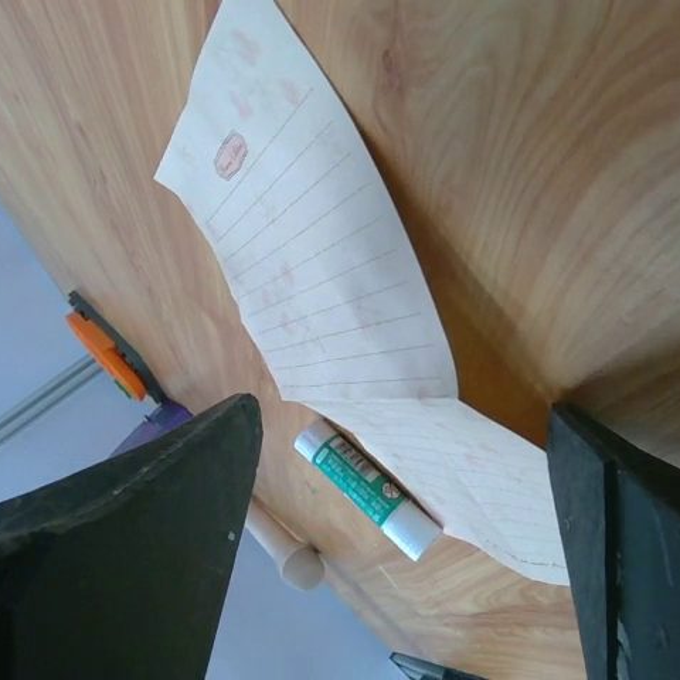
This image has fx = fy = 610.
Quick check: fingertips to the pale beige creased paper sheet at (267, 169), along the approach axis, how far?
Approximately 6.4 centimeters.

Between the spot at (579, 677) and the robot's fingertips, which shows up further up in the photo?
The robot's fingertips.

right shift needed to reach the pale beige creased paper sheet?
No

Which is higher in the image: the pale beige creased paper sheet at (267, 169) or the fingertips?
The pale beige creased paper sheet at (267, 169).

